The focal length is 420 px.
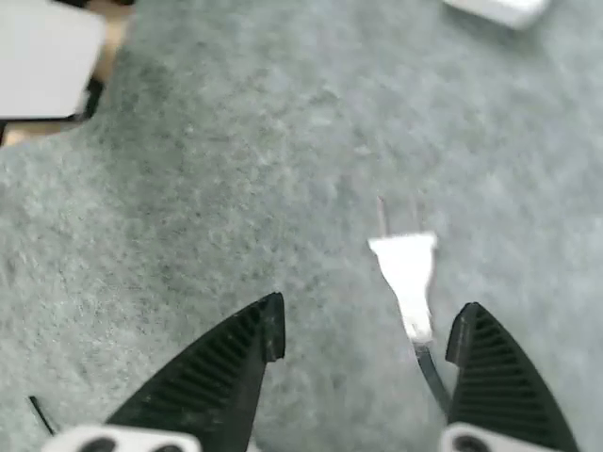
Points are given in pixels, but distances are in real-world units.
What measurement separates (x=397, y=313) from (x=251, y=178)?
0.085 metres

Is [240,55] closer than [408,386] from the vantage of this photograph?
Yes

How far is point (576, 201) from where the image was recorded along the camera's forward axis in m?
0.155

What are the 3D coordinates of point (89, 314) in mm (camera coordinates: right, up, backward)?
(-115, -46, -223)

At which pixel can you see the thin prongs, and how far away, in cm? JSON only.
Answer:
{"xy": [382, 216], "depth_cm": 17.3}

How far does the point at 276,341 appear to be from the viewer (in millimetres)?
117

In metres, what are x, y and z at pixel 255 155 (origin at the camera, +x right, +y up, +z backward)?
(-0.023, 0.029, -0.177)

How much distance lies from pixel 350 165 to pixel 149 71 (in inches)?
3.62

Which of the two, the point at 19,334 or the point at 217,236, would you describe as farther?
the point at 19,334

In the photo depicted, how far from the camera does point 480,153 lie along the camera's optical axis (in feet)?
0.518

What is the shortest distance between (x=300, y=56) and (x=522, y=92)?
0.081 meters

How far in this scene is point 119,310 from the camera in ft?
0.714

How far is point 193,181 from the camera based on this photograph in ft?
0.613

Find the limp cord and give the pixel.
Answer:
(430, 362)

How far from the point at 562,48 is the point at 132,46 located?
16.1 cm

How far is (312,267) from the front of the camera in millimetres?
187

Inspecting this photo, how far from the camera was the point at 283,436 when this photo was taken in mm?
217

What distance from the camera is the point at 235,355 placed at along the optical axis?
0.097 metres
